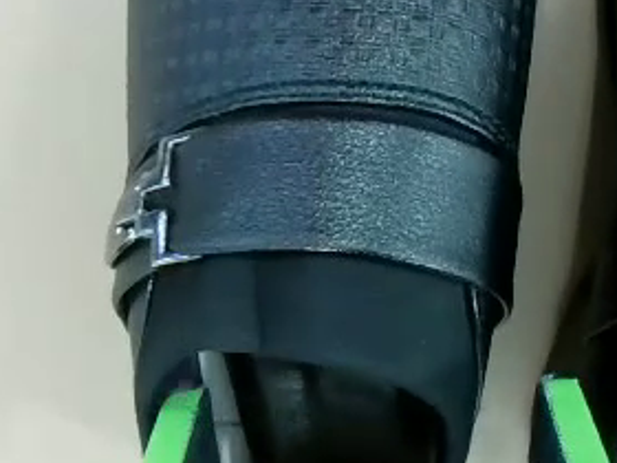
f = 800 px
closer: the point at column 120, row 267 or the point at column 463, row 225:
the point at column 463, row 225
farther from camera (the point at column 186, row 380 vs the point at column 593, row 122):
the point at column 593, row 122
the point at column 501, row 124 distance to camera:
12.9 cm
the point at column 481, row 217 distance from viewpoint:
12.2 cm
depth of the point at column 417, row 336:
11.8 cm
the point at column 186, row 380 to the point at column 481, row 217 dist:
5.3 cm
